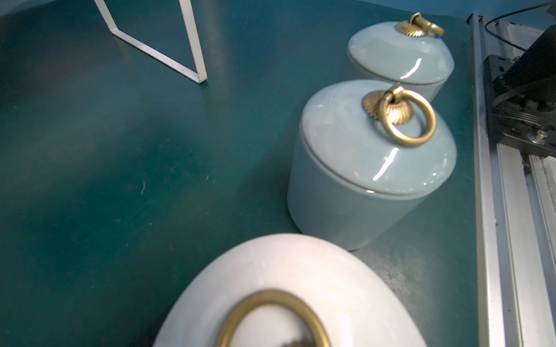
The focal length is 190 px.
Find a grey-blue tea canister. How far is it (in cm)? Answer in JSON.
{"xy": [375, 149], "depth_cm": 8.0}
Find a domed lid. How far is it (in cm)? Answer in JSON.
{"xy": [348, 140], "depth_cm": 8.3}
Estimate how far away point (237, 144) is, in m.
0.18
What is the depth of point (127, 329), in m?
0.11
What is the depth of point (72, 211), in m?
0.14
